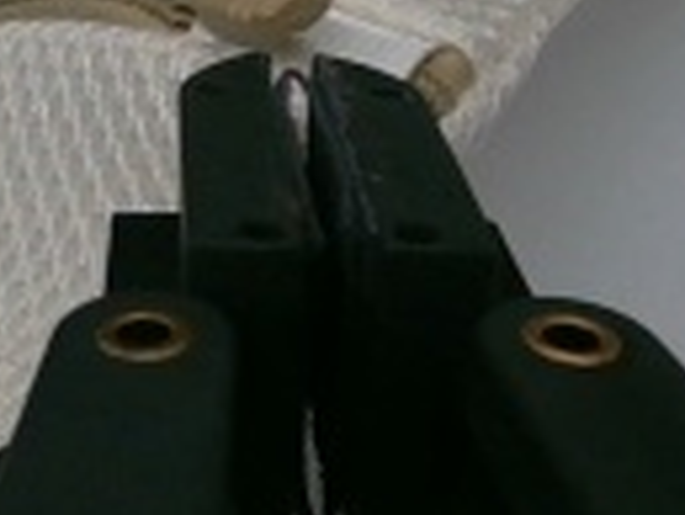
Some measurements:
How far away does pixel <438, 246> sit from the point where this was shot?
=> It's 76 millimetres away.
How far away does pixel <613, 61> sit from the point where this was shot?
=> It's 246 millimetres away.
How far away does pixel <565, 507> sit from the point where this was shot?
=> It's 61 millimetres away.
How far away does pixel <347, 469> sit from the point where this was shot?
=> It's 81 millimetres away.
